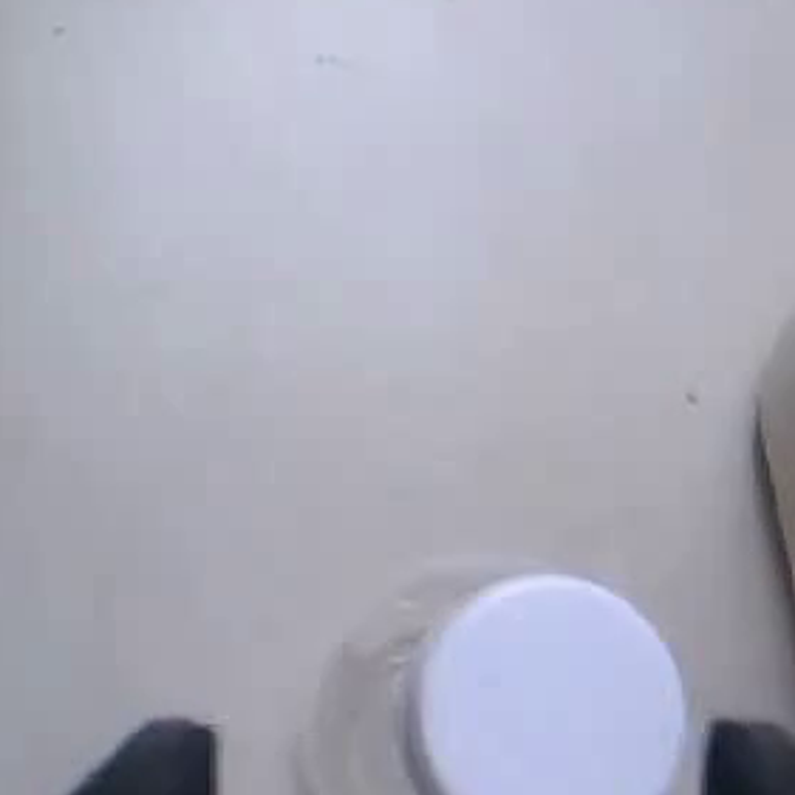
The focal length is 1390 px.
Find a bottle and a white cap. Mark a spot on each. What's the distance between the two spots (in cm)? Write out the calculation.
Bottle: pixel (493, 739), depth ≈ 18.2 cm
White cap: pixel (550, 703), depth ≈ 18.5 cm
Offset across the image ≈ 0.9 cm
Depth offset = 18.5 - 18.2 = 0.3 cm
Distance = √(offset across the image² + depth offset²) = √(0.9² + 0.3²) = 0.9 cm
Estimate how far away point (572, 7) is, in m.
0.385
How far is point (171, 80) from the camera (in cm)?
36.4
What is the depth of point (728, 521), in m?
0.357
